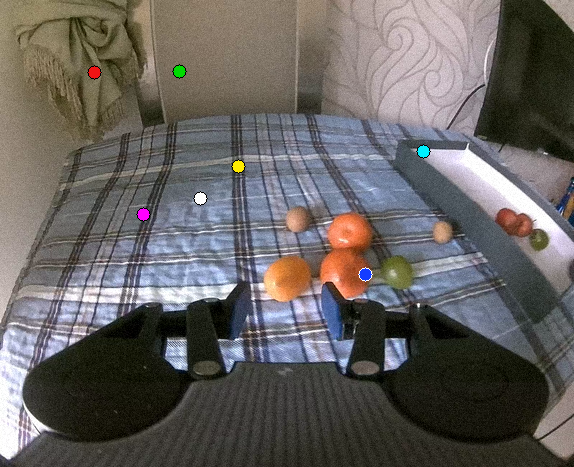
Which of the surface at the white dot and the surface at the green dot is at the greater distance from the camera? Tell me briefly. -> The surface at the green dot, it's more distant.
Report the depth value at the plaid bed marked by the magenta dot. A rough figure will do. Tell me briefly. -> Roughly 0.28 m from the viewpoint.
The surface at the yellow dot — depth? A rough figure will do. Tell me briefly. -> 0.36 m from the camera.
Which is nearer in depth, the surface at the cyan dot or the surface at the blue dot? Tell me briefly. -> That's the surface at the blue dot.
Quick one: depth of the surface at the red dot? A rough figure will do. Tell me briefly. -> The surface at the red dot sits about 0.32 m away.
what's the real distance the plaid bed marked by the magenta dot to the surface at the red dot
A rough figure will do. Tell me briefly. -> 0.31 m or so.
